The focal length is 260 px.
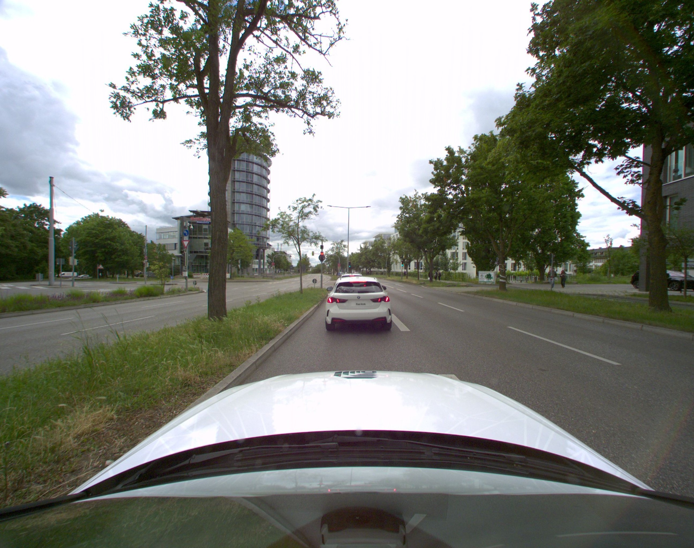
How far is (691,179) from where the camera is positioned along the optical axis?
1515 centimetres

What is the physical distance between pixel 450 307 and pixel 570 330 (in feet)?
15.7

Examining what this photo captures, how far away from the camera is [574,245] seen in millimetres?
28220

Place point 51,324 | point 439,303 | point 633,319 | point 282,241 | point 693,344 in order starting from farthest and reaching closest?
point 282,241 > point 439,303 > point 51,324 > point 633,319 > point 693,344

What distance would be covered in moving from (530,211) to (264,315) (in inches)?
635

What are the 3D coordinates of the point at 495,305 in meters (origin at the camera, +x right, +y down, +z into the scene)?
(6.49, 1.49, 11.71)

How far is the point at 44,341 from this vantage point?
628 cm

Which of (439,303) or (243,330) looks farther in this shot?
(439,303)

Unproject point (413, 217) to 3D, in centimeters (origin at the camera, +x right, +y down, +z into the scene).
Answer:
(755, -659, 3176)

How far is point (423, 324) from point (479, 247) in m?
26.4

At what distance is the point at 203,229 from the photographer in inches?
2765

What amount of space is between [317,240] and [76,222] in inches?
2694

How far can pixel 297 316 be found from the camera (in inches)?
329

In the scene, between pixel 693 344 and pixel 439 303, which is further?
pixel 439 303

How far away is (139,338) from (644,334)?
35.7 ft

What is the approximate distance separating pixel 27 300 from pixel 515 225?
1037 inches

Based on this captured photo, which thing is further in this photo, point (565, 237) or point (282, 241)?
point (565, 237)

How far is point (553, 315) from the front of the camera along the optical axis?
890 cm

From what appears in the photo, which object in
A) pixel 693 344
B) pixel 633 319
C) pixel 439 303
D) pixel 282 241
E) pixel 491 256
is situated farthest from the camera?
pixel 491 256

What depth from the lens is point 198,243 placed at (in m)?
64.9

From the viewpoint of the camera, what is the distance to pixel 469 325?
7.47m

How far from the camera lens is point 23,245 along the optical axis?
44006mm

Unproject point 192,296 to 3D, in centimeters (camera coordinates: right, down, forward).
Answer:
(-1228, 182, 2004)
